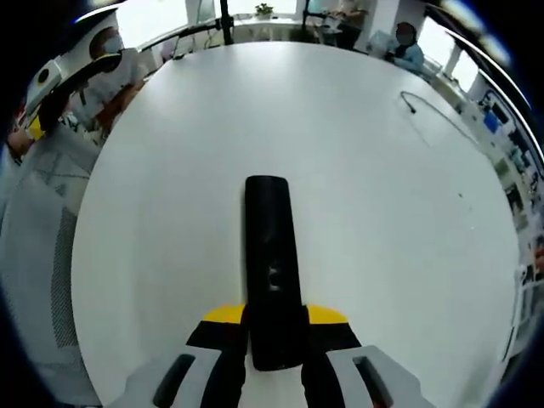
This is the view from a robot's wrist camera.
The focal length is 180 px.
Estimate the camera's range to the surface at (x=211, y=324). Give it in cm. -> The depth is 7.8 cm.
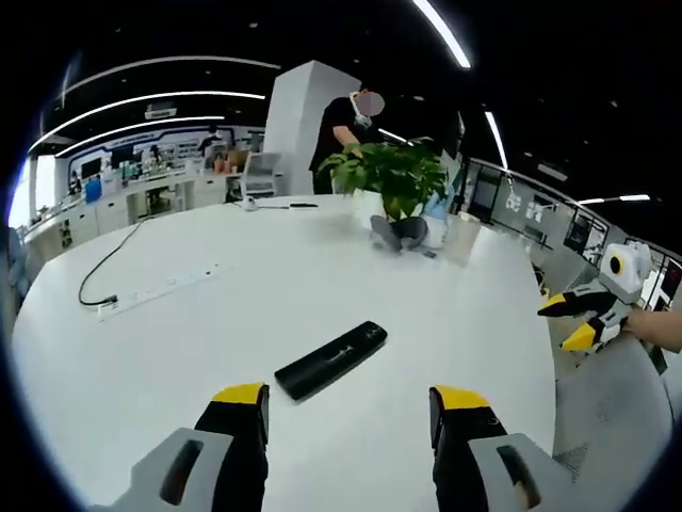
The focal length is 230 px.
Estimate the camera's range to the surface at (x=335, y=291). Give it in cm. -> The depth is 37.4 cm.
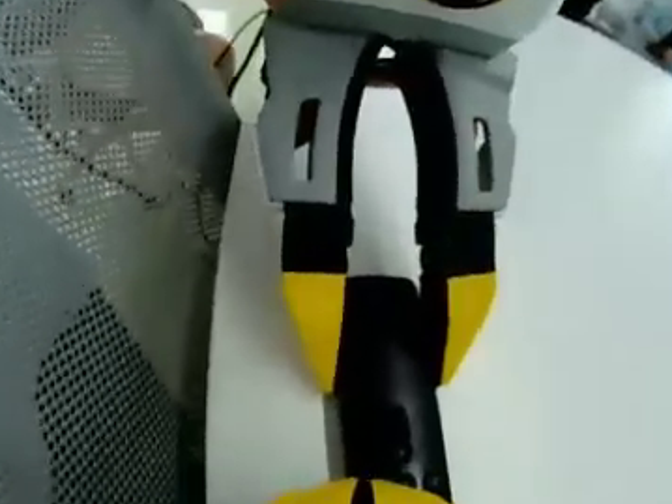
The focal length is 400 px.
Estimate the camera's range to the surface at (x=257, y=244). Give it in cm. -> The depth is 18.5 cm.
